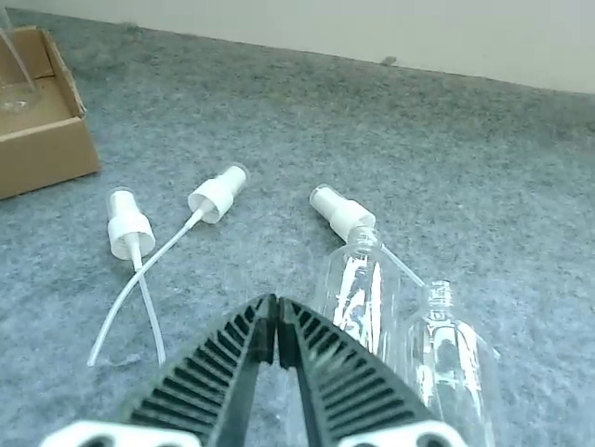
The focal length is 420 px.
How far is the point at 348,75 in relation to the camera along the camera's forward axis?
400 mm

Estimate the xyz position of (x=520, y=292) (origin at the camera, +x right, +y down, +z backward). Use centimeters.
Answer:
(12.1, 3.9, -24.0)

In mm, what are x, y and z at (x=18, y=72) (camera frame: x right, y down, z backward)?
(-236, -123, -339)

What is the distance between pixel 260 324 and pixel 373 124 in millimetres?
264

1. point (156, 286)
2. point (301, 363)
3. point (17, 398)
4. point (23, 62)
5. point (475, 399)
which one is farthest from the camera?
point (23, 62)

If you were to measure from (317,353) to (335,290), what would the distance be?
0.349 ft

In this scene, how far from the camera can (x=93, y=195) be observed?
27.1 centimetres

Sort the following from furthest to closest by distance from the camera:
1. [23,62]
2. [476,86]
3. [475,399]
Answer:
[476,86]
[23,62]
[475,399]

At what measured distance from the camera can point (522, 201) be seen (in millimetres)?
294

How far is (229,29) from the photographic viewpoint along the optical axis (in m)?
0.429

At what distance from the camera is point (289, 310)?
0.121m

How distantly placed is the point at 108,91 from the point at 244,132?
0.422 feet

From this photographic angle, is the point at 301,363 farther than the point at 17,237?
No

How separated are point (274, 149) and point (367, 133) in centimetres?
7.8

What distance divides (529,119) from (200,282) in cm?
31.3

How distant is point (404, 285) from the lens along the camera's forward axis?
0.237m

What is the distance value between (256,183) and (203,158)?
0.154 feet

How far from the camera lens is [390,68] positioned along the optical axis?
16.30 inches

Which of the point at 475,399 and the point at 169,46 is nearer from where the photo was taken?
the point at 475,399

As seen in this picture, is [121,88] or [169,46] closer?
[121,88]

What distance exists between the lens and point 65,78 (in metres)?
0.293

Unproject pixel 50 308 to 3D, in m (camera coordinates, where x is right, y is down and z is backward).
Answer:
(-0.131, 0.043, -0.214)

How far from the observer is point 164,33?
435 millimetres
